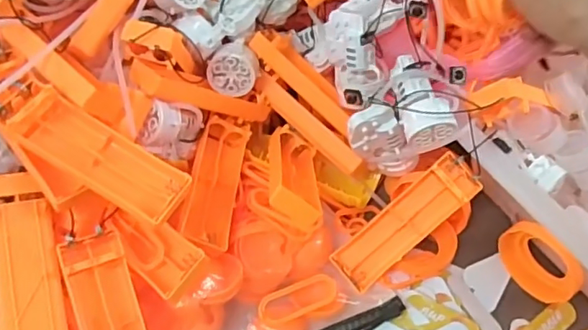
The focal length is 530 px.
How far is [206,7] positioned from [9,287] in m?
0.223

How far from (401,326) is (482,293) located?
72 millimetres

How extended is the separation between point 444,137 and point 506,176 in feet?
0.161

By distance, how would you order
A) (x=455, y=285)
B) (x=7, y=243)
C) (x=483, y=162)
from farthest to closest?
(x=455, y=285), (x=483, y=162), (x=7, y=243)

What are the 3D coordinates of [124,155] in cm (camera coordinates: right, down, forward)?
(-9.8, -0.6, 31.5)

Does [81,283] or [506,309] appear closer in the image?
[81,283]

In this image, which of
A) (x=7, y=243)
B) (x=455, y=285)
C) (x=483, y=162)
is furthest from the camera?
(x=455, y=285)

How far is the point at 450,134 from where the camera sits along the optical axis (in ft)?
1.181

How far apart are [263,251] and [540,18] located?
0.227 metres

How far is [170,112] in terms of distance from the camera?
356 millimetres

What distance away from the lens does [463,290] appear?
388mm

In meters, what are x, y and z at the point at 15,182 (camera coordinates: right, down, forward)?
(-0.157, 0.010, 0.309)

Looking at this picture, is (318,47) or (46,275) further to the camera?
(318,47)

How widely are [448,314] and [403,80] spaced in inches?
6.42

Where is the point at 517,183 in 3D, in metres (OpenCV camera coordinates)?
(0.143, 0.012, 0.335)

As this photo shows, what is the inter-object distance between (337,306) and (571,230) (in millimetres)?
157

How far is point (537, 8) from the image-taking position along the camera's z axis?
0.917ft

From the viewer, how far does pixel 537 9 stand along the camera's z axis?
0.280 metres

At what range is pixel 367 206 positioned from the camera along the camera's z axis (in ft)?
1.381

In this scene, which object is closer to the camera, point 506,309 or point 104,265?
point 104,265

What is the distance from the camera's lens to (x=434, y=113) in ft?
1.160

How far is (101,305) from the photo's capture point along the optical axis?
317 millimetres

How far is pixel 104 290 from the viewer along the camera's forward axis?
319 mm
